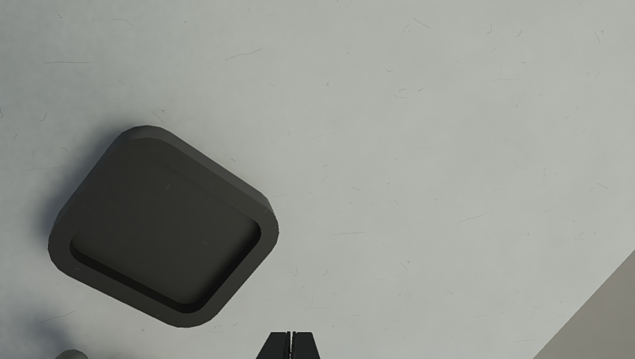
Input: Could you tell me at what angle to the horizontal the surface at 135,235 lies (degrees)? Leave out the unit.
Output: 0
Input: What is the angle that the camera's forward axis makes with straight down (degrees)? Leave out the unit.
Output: 28
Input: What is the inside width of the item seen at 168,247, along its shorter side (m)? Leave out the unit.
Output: 0.060
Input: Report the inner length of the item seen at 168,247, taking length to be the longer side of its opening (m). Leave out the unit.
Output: 0.070
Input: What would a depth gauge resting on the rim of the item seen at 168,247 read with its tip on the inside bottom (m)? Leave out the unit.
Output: 0.008
